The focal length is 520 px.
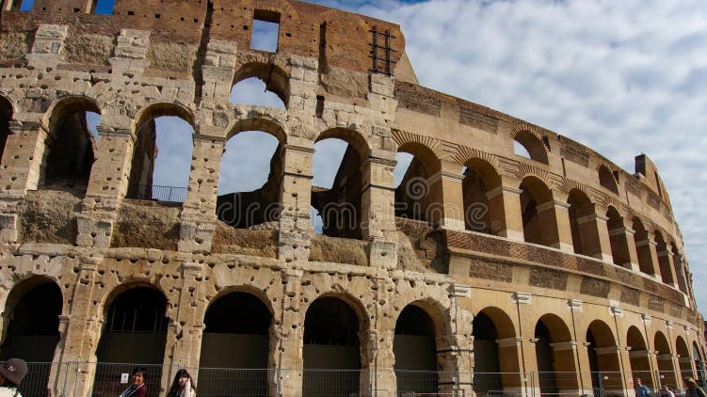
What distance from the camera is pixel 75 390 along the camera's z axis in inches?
408

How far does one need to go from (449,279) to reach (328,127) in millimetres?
5248

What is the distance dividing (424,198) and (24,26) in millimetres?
12311

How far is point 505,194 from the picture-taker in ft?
51.2

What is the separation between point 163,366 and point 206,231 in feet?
9.98

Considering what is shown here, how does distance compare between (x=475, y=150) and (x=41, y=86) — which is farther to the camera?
(x=475, y=150)

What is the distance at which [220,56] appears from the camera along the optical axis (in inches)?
544

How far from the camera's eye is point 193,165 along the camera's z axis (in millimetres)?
12649

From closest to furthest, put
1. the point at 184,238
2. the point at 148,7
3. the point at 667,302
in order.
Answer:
the point at 184,238 < the point at 148,7 < the point at 667,302

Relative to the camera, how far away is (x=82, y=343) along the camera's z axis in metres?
10.8

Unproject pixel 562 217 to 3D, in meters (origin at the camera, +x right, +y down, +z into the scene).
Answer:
(6.84, 0.63, 16.77)

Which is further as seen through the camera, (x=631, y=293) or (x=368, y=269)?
(x=631, y=293)

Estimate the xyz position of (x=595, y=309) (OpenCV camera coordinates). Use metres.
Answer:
(7.74, 3.54, 16.36)

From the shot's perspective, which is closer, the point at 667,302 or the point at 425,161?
the point at 425,161

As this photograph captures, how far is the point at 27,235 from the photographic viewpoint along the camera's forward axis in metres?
11.5

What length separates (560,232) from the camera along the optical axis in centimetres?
1638

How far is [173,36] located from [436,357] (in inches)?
440

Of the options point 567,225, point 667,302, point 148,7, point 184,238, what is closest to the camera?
point 184,238

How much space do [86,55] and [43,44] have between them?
1.08 meters

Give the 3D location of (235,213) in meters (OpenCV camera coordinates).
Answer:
(-4.48, 0.56, 19.65)

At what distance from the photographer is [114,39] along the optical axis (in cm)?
1360

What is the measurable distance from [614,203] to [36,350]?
1887 cm

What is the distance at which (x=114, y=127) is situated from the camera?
497 inches
